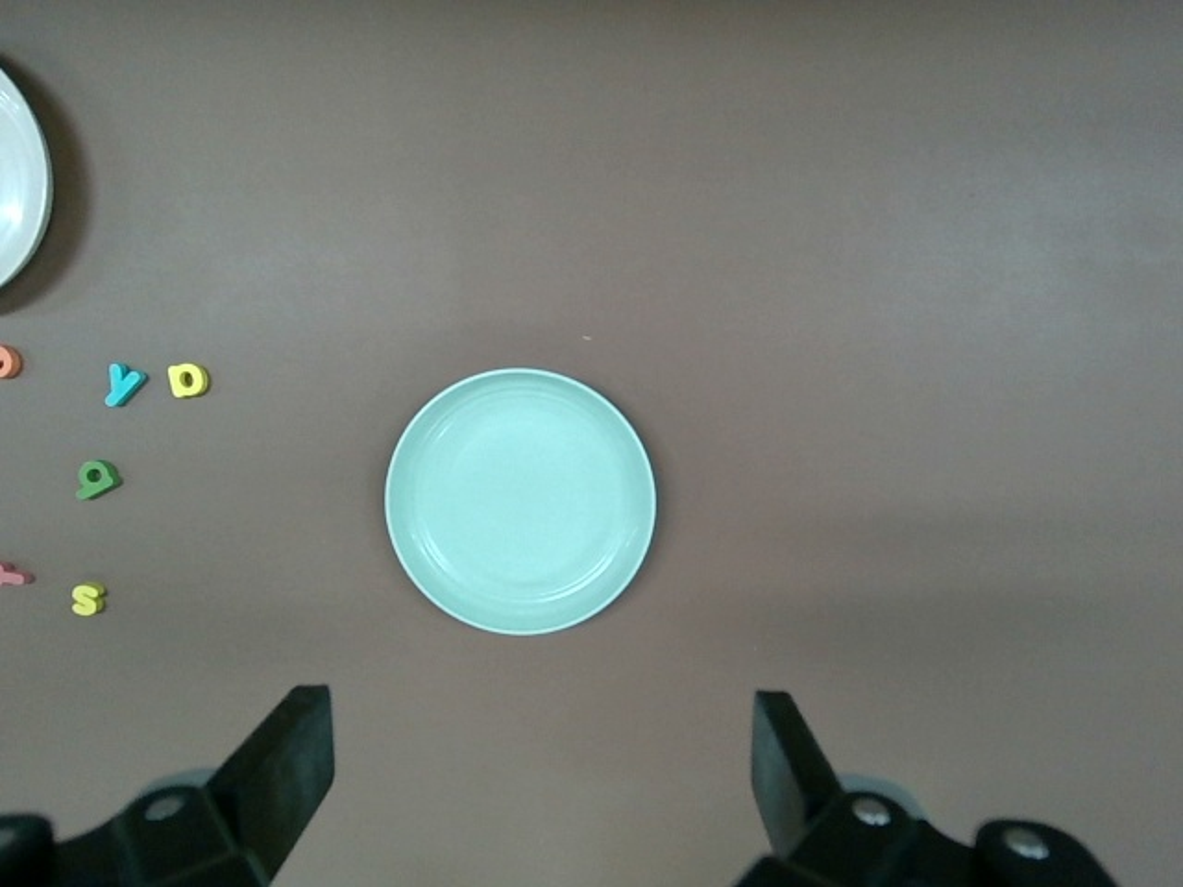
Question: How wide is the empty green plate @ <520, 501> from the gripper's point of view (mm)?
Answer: My estimate is 200 millimetres.

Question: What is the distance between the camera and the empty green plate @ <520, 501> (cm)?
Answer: I'd estimate 54 centimetres.

